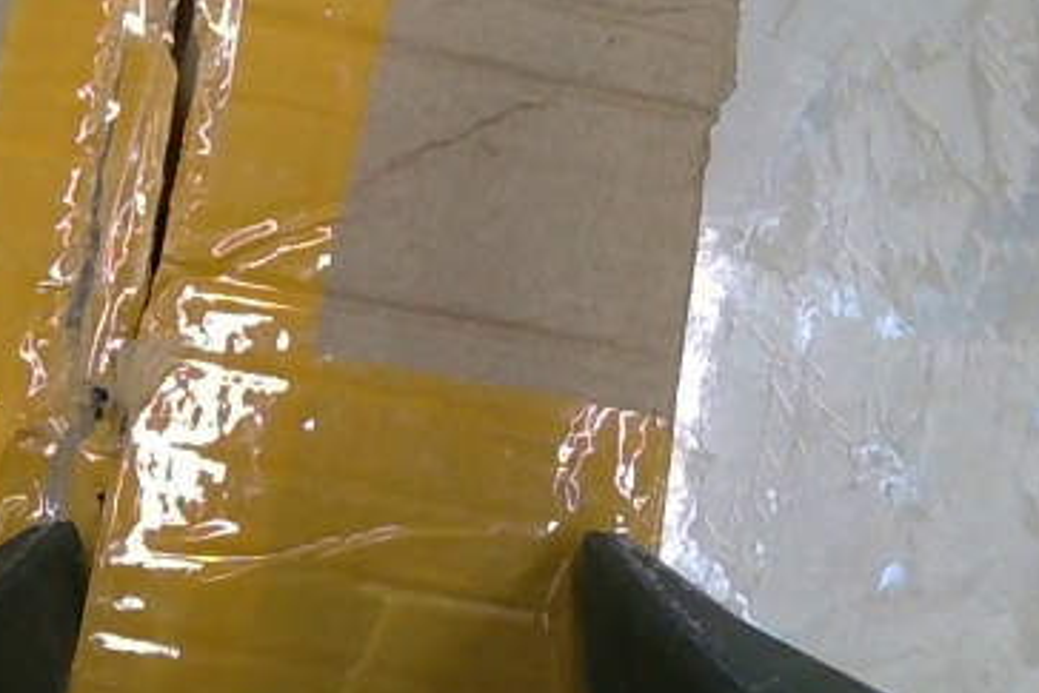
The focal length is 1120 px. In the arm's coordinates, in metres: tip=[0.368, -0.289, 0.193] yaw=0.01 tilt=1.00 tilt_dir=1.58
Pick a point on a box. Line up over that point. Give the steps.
Box: at (155, 126)
Spot straight below the gripper: (325, 554)
Offset right in the picture: about -0.024 m
Offset up in the picture: about 0.058 m
Picture right, in the arm's axes = (cos(yaw), sin(yaw)) = (cos(0.01), sin(0.01)) = (1.000, 0.010)
Picture up, in the arm's axes = (-sin(yaw), cos(yaw)) = (-0.010, 1.000)
Move = offset right * picture right + offset up * picture up = -0.024 * (1.000, 0.010) + 0.058 * (-0.010, 1.000) = (-0.025, 0.058) m
New position = tip + move = (0.368, -0.289) + (-0.025, 0.058) = (0.343, -0.231) m
Length of the move = sqrt((-0.025)^2 + 0.058^2) = 0.063 m
Lined up already (within 0.02 m)? 0.063 >= 0.02, so no
